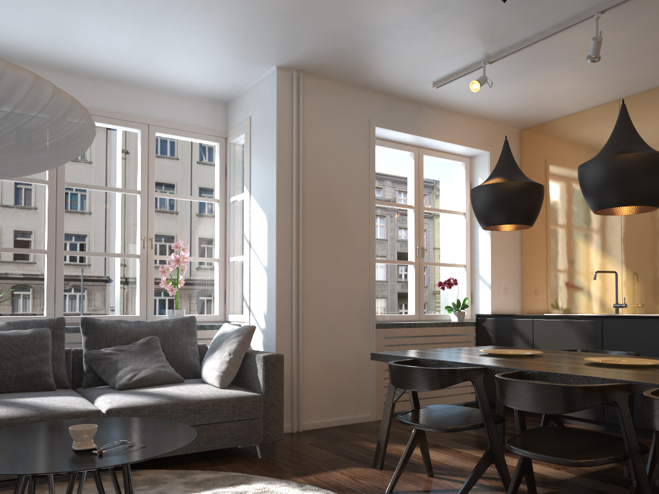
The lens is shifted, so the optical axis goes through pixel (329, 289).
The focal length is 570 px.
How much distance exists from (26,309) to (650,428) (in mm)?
56549

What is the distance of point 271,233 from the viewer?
437cm

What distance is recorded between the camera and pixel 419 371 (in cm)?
266

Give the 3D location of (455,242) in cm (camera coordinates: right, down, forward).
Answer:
(502, -187, 2269)

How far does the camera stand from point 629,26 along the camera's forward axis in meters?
3.73

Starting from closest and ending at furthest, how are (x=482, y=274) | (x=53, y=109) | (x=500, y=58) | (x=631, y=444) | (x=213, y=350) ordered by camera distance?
(x=53, y=109)
(x=631, y=444)
(x=213, y=350)
(x=500, y=58)
(x=482, y=274)

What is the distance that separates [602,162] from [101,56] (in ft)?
11.5

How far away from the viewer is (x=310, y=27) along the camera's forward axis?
374 centimetres

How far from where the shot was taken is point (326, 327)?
4.53 meters

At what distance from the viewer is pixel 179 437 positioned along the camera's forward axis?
2081 mm

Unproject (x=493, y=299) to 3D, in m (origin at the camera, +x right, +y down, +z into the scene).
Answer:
(1.61, 0.09, 5.60)

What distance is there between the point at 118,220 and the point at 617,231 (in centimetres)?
2496

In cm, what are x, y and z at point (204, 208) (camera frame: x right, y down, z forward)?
(-1177, -773, 5381)

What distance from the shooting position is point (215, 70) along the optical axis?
4.42 meters

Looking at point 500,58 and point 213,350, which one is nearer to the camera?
point 213,350

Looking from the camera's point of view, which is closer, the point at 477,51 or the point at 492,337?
the point at 477,51

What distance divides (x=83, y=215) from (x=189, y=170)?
35.5 feet

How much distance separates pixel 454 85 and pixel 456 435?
2819 mm

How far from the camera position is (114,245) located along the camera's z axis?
54.2m

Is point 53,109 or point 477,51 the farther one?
point 477,51

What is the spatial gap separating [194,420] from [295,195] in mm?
1891

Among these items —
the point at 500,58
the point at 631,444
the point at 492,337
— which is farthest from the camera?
the point at 492,337

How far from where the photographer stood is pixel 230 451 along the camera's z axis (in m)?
3.75
